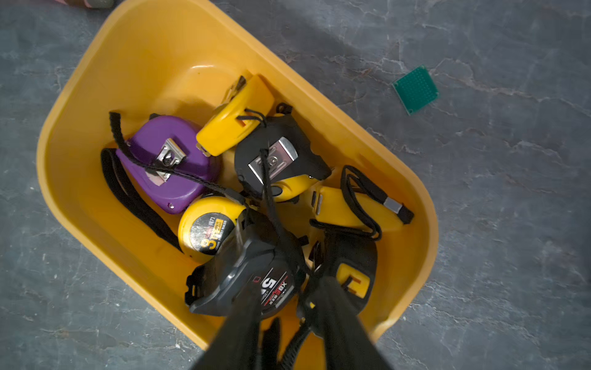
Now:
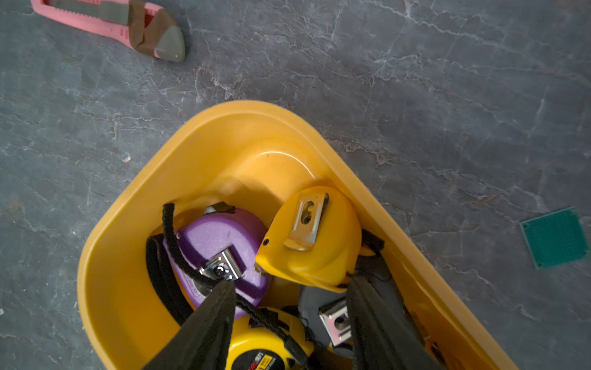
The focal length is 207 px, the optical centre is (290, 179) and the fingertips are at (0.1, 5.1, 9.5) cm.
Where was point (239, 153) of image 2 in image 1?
[174, 71]
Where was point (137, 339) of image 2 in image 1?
[101, 223]
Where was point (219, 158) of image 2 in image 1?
[153, 69]
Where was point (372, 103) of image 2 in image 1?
[274, 16]
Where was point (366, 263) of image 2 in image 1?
[277, 119]
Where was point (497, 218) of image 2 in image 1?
[377, 84]
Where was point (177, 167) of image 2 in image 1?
[114, 66]
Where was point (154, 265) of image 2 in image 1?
[111, 173]
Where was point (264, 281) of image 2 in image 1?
[208, 160]
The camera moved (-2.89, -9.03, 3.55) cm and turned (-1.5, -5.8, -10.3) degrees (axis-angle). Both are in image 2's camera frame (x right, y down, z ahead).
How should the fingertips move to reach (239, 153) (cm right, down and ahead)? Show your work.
In image 1: (174, 71)
Lens distortion: small
Corrected for the turn = (174, 71) rotated by (1.5, 5.8, 10.3) degrees = (219, 52)
Shift in y = 52 - 153 = -101 px
Pixels from centre = 52 - 179 = -127 px
Depth = (focal length * move down - pixels from centre * move ahead) / shift = (207 * (-9.03) - (-127) * 3.55) / (-101) = (-1869.21 - (-450.85)) / (-101) = -1418.36 / (-101) = 14.0 cm
Right of the camera ~ -3.5 cm
Down from the camera ~ -1.6 cm
Offset = (right, down, depth) - fingertips = (-3.5, -1.6, 14.0) - (0.1, 5.1, 9.5) = (-3.6, -6.7, 4.5) cm
Would closing now pinch that exact spot? no
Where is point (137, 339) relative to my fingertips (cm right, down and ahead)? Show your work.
In image 1: (101, 223)
Lens distortion: small
Corrected for the turn = (101, 223) rotated by (1.5, 5.8, 10.3) degrees = (133, 184)
Shift in y = 184 - 339 = -155 px
Pixels from centre = 184 - 179 = 5 px
Depth = (focal length * move down - pixels from centre * move ahead) / shift = (207 * (-9.03) - 5 * 3.55) / (-155) = (-1869.21 - 17.75) / (-155) = -1886.96 / (-155) = 12.2 cm
Right of the camera ~ -9.0 cm
Down from the camera ~ 8.8 cm
Offset = (right, down, depth) - fingertips = (-9.0, 8.8, 12.2) - (0.1, 5.1, 9.5) = (-9.1, 3.7, 2.7) cm
Would closing now pinch that exact spot? no
